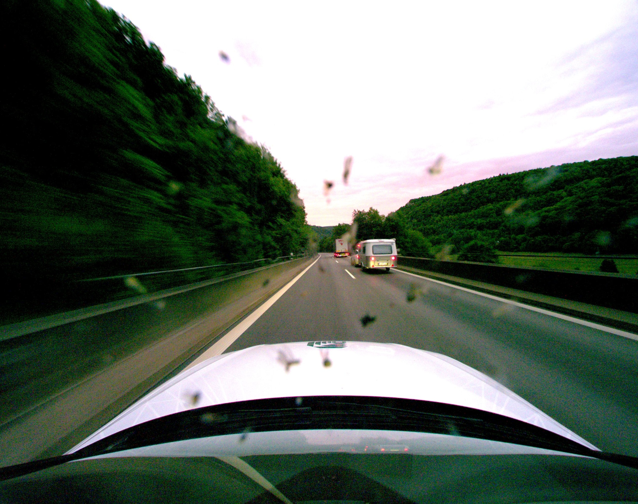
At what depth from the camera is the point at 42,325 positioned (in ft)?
7.77

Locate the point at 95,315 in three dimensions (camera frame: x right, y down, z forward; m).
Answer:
(-2.72, 0.76, 2.84)

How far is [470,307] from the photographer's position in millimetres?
6082

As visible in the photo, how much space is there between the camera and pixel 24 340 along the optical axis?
85.4 inches

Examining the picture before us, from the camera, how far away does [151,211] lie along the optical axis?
11.1 meters

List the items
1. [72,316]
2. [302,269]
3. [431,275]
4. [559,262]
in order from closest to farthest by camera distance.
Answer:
[72,316], [559,262], [431,275], [302,269]

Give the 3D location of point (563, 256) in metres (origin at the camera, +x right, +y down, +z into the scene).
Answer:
(6.39, 0.14, 6.37)

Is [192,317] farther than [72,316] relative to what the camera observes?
Yes

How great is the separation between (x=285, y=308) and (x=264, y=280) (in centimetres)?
445

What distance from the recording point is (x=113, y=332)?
10.0 feet

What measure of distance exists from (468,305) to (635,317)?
8.90 ft

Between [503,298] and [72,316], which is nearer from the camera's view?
[72,316]

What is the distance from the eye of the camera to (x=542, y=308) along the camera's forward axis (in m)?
5.85

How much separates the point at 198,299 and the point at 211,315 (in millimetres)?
567

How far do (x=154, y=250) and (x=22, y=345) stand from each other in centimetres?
761

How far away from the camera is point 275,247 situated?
31.5m

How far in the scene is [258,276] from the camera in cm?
971

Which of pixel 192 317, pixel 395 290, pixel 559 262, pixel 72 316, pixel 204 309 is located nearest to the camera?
pixel 72 316

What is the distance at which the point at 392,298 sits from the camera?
7497mm

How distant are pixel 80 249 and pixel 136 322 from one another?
530 centimetres

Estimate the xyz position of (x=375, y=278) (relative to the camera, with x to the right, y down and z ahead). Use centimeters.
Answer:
(281, 147, 1291)

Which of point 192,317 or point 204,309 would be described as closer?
point 192,317

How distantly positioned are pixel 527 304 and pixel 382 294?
384cm
